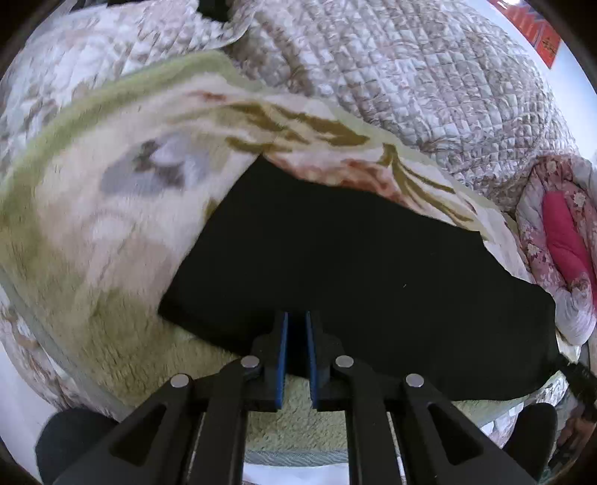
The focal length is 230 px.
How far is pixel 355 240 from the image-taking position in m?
0.17

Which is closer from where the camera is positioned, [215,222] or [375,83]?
[215,222]

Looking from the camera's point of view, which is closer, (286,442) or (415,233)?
(286,442)

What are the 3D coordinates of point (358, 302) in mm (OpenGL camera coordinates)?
(41, -30, -144)

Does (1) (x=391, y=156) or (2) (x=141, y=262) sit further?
(1) (x=391, y=156)

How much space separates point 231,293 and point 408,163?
0.37m

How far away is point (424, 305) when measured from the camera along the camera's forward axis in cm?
16.1

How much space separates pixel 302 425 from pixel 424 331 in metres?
0.11

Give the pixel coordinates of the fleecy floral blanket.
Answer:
(93, 223)

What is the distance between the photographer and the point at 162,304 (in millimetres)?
105

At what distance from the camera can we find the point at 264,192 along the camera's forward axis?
6.78 inches

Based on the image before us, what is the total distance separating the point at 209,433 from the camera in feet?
0.14

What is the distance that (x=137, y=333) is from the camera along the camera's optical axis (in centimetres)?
9.1

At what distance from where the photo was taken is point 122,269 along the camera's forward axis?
0.10 m

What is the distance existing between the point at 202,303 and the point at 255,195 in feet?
0.30

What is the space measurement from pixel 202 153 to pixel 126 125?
10.9 cm

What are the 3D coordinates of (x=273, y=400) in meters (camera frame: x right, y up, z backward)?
(-0.007, -0.046, -0.063)

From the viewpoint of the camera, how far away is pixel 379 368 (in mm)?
125
